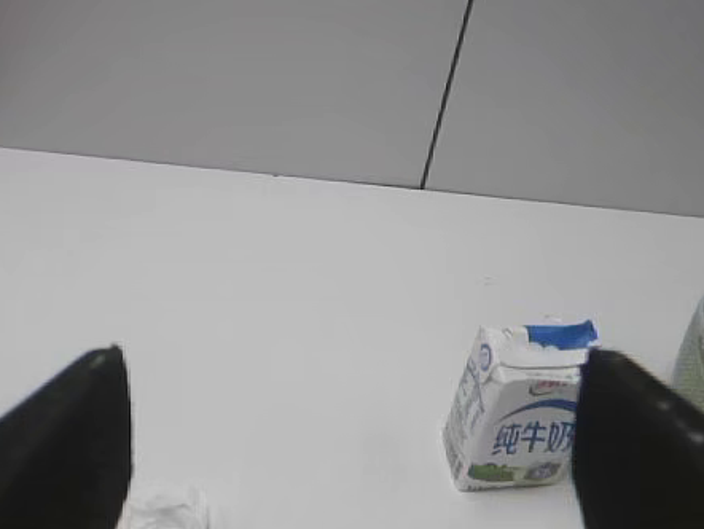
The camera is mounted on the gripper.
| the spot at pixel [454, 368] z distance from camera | 53.8 cm |
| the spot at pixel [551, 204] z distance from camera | 67.4 cm |
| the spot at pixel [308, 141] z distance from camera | 64.1 cm |
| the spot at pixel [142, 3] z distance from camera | 55.2 cm |
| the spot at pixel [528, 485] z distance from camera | 48.6 cm |
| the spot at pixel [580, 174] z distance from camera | 66.3 cm |
